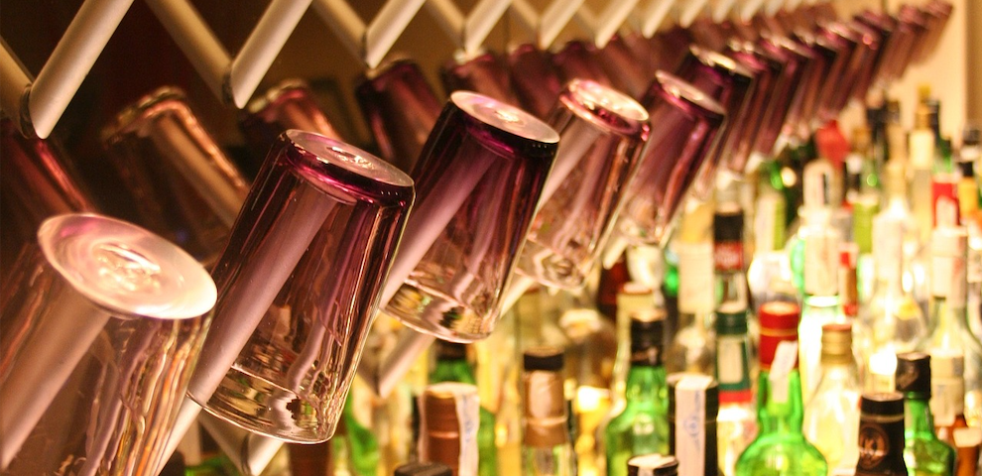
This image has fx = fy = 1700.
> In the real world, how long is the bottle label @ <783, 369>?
About 0.05 metres.
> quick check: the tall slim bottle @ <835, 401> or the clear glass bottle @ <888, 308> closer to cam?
The tall slim bottle sits closer.
